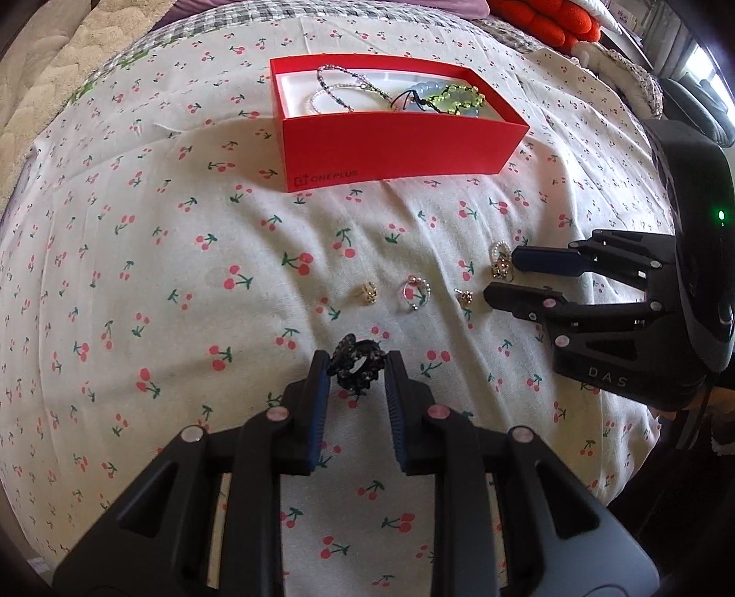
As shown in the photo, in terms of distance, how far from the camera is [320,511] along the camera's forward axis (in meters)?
0.10

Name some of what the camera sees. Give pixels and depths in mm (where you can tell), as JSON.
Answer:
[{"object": "gold ring", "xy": [500, 261]}, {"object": "black beaded ring", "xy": [356, 364]}, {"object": "red box", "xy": [399, 147], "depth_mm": 158}]

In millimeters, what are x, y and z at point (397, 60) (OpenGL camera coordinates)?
(34, 186, -172)

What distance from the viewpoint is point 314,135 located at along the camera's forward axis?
133 mm

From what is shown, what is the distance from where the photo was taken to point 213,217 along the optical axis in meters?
0.15

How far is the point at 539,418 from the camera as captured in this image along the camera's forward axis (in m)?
0.13

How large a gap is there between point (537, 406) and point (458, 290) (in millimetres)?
88

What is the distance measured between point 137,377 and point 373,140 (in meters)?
0.19

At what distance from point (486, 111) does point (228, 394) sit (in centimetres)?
26.6

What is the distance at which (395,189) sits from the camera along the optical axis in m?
0.18

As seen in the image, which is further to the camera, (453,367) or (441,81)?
(441,81)

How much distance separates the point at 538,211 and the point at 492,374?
0.14 meters

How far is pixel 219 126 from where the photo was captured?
0.18m

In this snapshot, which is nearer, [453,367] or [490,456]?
[490,456]

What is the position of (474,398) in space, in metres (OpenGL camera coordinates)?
(0.063, -0.058, -0.132)

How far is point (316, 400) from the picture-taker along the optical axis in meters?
0.09

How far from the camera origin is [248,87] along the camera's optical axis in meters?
0.19

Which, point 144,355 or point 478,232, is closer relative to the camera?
point 144,355
